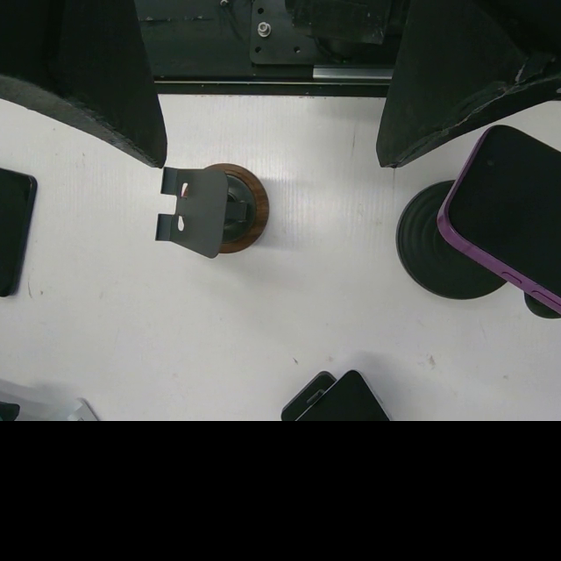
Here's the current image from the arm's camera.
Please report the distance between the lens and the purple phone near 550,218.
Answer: The camera is 6.0 inches from the purple phone near 550,218.
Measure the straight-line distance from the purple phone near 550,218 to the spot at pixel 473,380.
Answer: 11.1 inches
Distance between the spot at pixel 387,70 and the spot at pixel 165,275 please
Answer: Close to 12.4 inches.
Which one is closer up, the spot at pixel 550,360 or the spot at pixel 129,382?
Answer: It looks like the spot at pixel 550,360 is nearer.
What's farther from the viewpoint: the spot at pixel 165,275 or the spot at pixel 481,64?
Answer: My answer is the spot at pixel 165,275.
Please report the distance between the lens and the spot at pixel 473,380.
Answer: Approximately 14.6 inches.
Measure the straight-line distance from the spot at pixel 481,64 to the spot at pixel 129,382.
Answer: 18.2 inches
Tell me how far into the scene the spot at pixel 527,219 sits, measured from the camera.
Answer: 6.0 inches from the camera.
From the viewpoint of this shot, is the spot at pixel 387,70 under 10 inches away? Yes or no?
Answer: No
